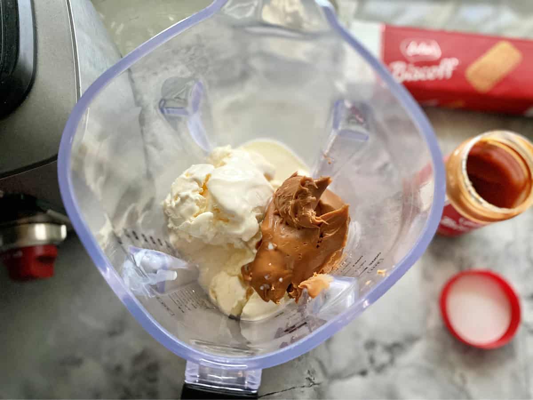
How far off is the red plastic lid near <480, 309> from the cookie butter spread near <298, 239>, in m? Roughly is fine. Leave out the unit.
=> 0.19
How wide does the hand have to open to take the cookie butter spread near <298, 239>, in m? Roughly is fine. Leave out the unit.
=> 0.05
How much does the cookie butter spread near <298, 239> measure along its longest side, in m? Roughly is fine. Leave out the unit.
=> 0.08
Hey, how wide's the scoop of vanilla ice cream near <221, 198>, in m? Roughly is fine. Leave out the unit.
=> 0.07
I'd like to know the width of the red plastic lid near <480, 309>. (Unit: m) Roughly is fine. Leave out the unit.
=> 0.07
